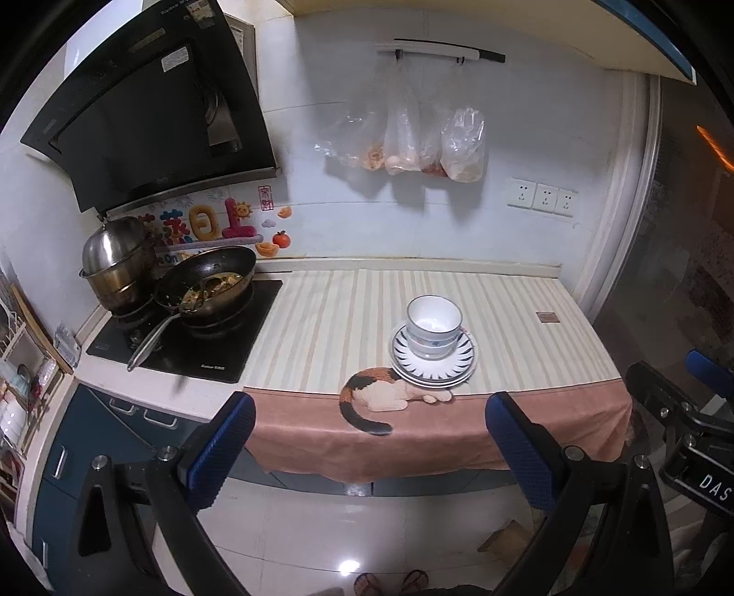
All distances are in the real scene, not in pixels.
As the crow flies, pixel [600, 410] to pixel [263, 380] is 816 mm.
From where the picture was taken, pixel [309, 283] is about 880 mm away.
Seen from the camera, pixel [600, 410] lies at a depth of 475 mm.
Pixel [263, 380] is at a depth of 594 mm.
